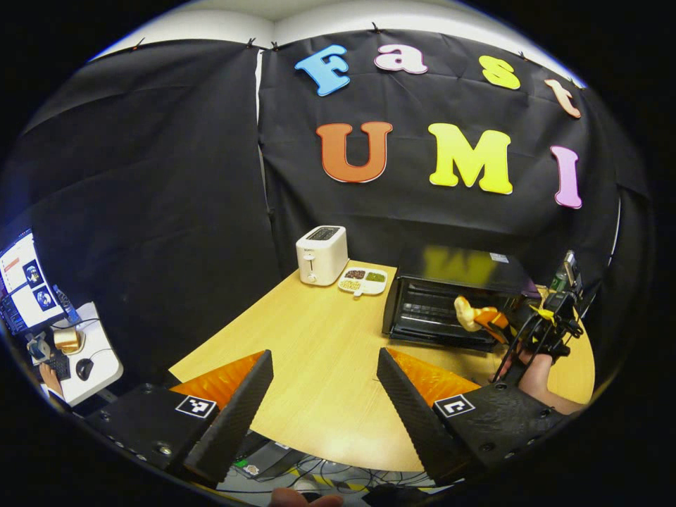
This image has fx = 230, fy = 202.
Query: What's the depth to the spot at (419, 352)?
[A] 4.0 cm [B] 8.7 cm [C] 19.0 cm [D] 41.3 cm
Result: [D]
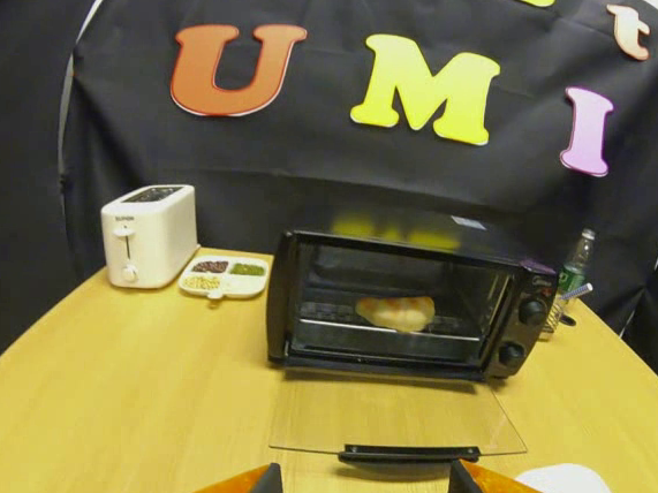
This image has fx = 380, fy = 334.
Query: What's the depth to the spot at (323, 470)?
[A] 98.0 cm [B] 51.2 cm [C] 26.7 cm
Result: [C]
